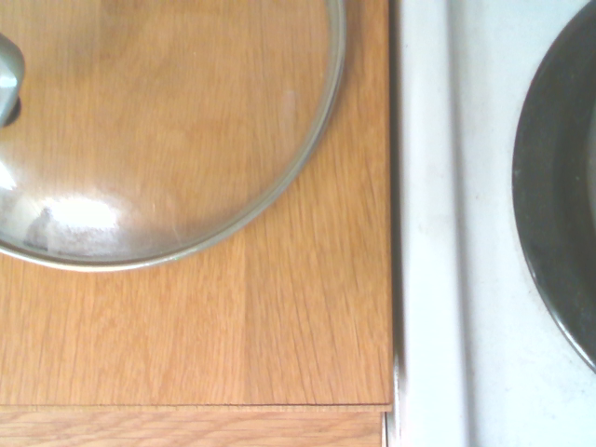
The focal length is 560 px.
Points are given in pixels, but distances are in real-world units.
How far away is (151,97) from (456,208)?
0.382 ft

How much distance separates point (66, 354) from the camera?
196 mm

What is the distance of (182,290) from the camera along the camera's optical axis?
197 millimetres

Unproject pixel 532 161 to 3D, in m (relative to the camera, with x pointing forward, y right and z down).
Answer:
(0.200, 0.082, -0.020)

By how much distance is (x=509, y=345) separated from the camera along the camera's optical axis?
200mm

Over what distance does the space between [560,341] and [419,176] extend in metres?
0.08

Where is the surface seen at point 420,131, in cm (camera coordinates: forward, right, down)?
(20.4, 4.4, -3.1)

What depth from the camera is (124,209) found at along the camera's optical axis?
7.89 inches

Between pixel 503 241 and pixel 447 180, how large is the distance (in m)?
0.03

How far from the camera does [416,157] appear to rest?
0.20m

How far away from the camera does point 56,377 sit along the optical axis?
196 millimetres

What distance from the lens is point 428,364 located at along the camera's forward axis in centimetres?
19.9

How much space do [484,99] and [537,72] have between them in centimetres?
2.1

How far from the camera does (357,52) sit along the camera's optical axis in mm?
203
